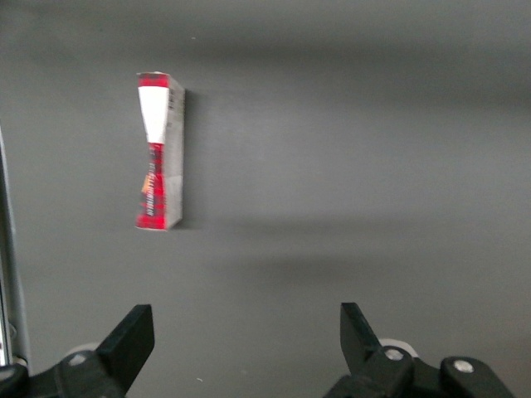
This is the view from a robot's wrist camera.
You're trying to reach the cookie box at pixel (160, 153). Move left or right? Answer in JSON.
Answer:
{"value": "left"}
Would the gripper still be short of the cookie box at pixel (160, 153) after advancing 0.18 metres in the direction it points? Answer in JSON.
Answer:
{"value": true}
